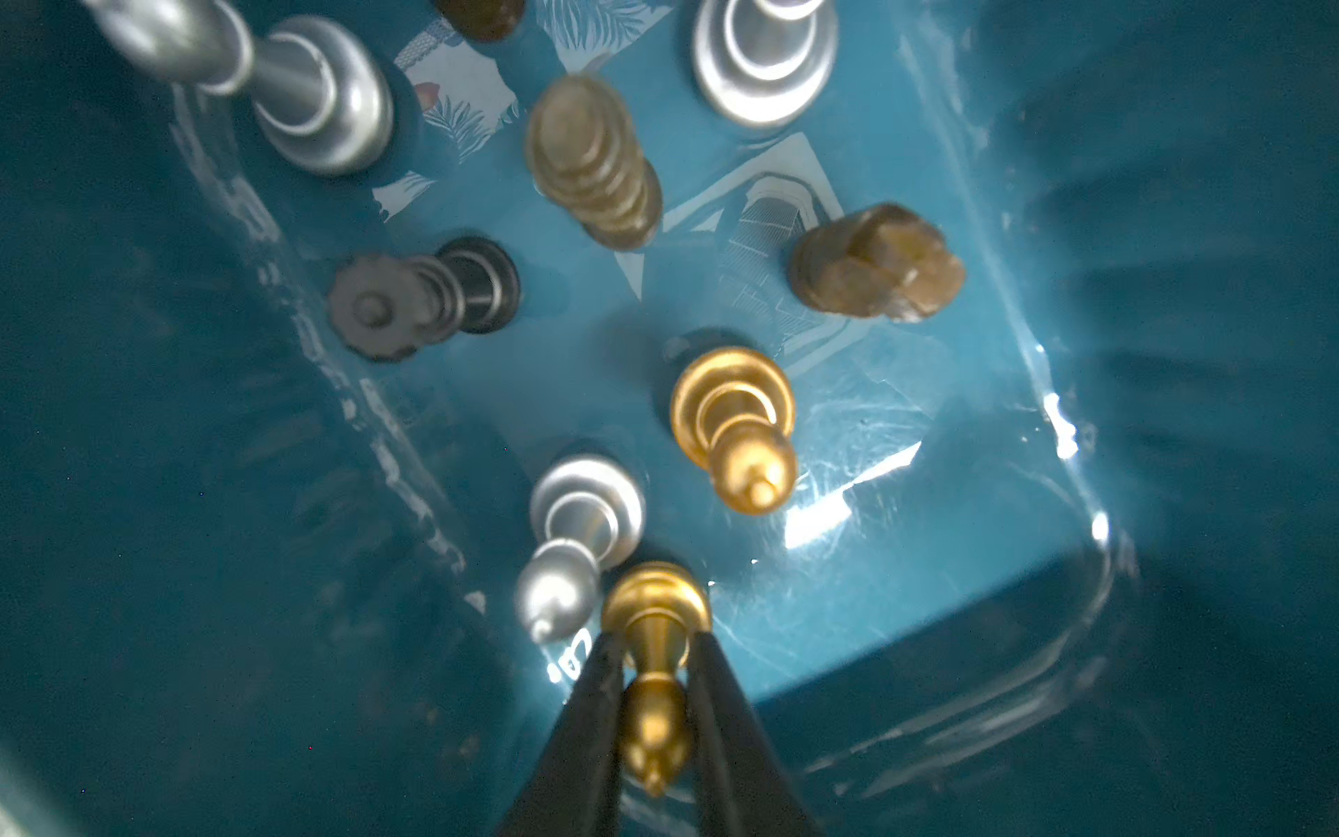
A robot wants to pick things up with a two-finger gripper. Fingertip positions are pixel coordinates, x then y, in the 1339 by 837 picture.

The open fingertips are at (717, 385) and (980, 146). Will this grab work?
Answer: No

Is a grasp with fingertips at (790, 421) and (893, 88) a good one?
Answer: No

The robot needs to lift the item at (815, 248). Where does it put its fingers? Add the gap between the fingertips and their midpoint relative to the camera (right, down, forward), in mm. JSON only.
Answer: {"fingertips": [[835, 375], [836, 148]], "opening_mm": 38, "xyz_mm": [32, -22, 86]}

